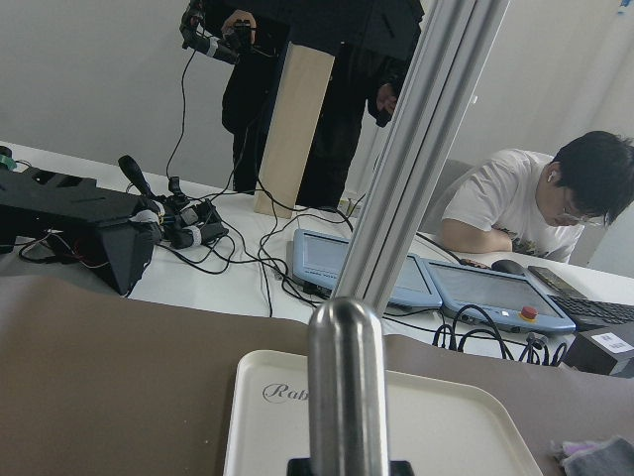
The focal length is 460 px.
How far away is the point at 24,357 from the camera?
41.5 centimetres

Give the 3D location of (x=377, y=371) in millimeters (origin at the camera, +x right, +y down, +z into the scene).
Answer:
(15, 31, 111)

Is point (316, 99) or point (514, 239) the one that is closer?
point (316, 99)

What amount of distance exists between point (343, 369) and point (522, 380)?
0.584 metres

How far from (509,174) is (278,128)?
665 millimetres

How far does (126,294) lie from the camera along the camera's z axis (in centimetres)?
70.7

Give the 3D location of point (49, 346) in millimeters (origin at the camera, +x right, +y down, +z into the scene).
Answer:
(-254, 100, 434)

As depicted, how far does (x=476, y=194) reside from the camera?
126.8 centimetres

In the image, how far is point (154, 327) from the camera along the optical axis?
499 millimetres

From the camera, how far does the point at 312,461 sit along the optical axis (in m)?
0.108

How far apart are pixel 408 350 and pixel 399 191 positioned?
22.4 cm

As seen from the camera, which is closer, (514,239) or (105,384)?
(105,384)

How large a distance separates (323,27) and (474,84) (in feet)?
2.036

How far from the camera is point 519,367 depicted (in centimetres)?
63.2

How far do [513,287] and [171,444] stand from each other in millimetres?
902

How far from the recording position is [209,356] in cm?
48.4

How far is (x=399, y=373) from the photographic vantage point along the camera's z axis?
0.525m

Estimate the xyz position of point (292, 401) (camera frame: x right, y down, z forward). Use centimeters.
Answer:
(-2.5, 15.9, 45.7)

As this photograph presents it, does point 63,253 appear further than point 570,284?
No

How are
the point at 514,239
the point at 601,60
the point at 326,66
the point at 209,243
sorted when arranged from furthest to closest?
the point at 601,60
the point at 514,239
the point at 326,66
the point at 209,243

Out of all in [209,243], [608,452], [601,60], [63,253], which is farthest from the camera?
[601,60]

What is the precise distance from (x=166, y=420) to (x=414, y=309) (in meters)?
0.579

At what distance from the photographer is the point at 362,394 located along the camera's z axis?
106mm
